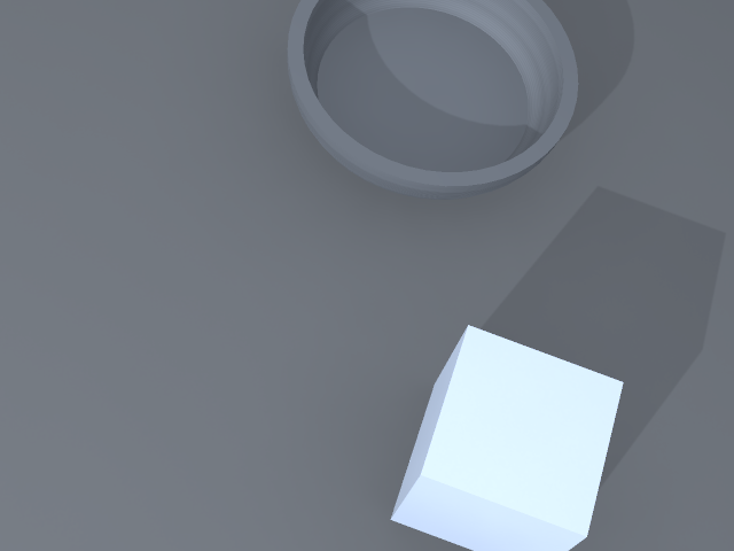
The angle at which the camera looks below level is 62°.
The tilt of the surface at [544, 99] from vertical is 25°.
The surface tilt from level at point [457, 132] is 0°.
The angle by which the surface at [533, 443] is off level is 0°.
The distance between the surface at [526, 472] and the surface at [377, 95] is 12.2 centimeters.
